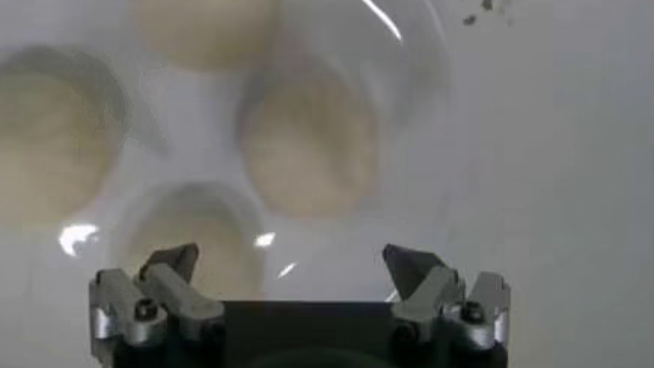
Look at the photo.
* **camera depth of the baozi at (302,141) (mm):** 306
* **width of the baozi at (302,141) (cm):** 8.5
